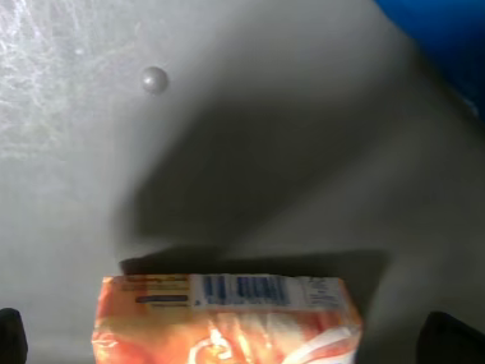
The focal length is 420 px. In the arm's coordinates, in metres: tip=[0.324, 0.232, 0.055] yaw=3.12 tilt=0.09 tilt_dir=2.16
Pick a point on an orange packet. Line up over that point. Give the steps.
Orange packet: at (222, 345)
Spot straight below the gripper: (210, 241)
Offset right in the image ≈ 0.002 m
Offset up in the image ≈ -0.015 m
Image right, in the arm's axes = (cos(yaw), sin(yaw)) = (cos(3.12), sin(3.12)) = (-1.000, 0.022)
Image up, in the arm's axes = (-sin(yaw), cos(yaw)) = (-0.022, -1.000)
Move = offset right * image right + offset up * image up = 0.002 * (-1.000, 0.022) + (-0.015) * (-0.022, -1.000) = (-0.002, 0.015) m
Target = tip + move = (0.324, 0.232) + (-0.002, 0.015) = (0.322, 0.247) m
Length of the move = sqrt((-0.002)^2 + 0.015^2) = 0.015 m
Lined up already (within 0.02 m)? 0.015 < 0.02, so yes
